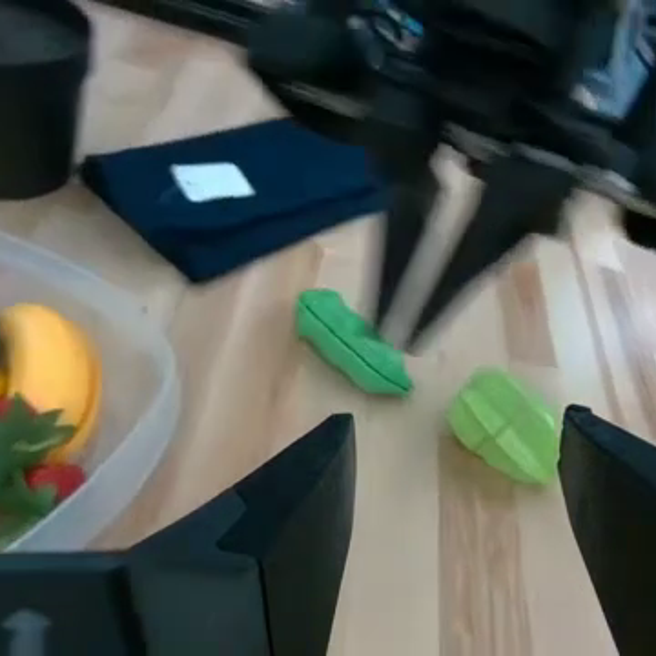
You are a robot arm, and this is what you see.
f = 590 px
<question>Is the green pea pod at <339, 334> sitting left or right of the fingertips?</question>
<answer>Left.</answer>
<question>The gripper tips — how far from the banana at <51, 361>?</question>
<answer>22.8 cm.</answer>
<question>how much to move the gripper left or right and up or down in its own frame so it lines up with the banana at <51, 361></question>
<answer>Left: 16.8 cm, down: 4.7 cm.</answer>
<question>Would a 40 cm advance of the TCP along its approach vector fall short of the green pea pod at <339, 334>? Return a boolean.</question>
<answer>False</answer>
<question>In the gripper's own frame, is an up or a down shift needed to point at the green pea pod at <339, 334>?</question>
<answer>Down.</answer>
